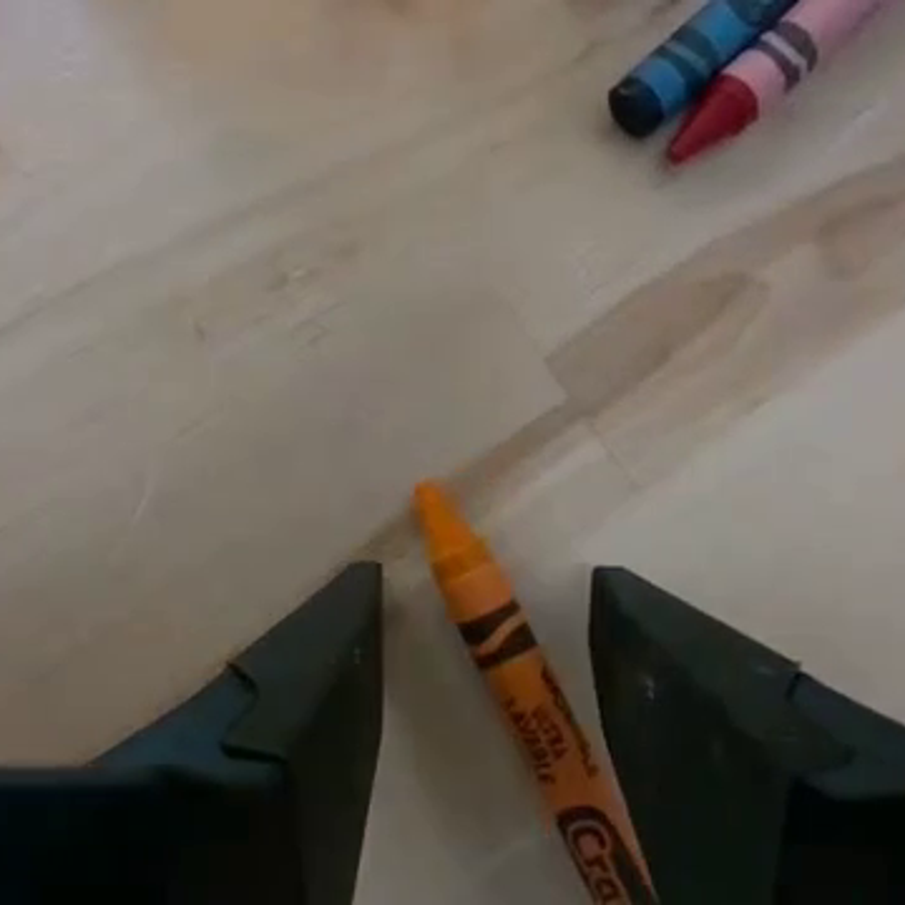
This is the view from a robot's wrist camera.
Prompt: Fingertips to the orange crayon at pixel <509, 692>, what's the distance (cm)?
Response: 1.3 centimetres

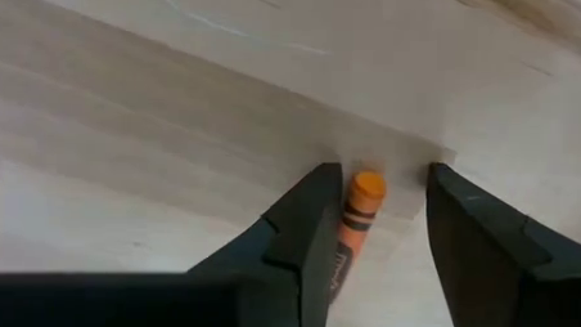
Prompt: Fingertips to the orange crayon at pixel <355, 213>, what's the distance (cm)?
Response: 1.1 centimetres

